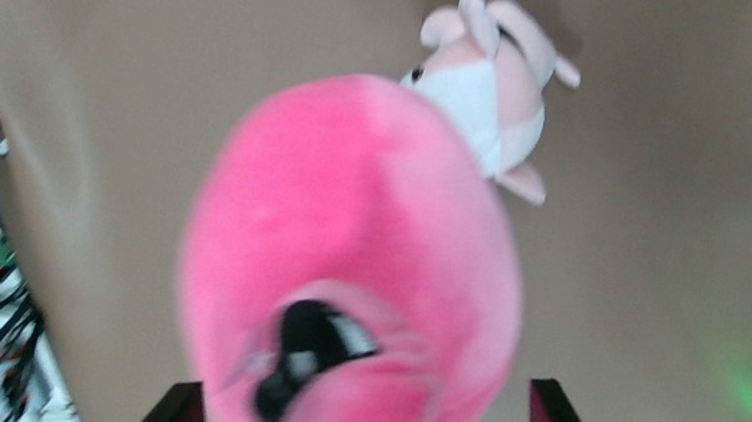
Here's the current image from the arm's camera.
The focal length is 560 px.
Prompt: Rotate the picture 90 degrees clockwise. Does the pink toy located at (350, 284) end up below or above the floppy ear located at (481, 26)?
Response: above

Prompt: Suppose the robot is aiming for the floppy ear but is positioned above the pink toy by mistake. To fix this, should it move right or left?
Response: right

